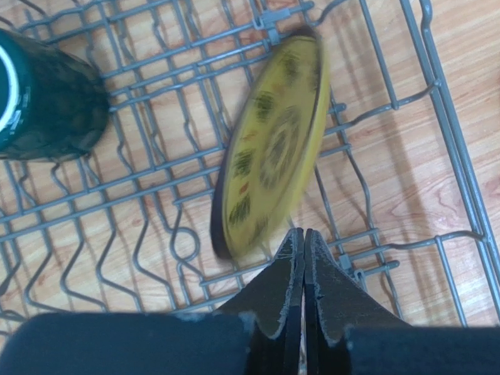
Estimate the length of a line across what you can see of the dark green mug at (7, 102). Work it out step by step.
Real size: about 8.0 cm
Opposite edges: (4, 30), (10, 158)
Size in the image = sqrt((10 - 4)^2 + (158 - 30)^2) = 128 px
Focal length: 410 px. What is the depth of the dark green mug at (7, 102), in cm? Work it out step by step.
Depth = focal length * real size / size in the image = 410 * 8.0 / 128 = 25.6 cm
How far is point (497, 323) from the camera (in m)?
0.331
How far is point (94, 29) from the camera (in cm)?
33.5
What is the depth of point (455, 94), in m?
0.329
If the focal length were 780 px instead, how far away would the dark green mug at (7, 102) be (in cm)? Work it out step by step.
Depth = focal length * real size / size in the image = 780 * 8.0 / 128 = 48.8 cm
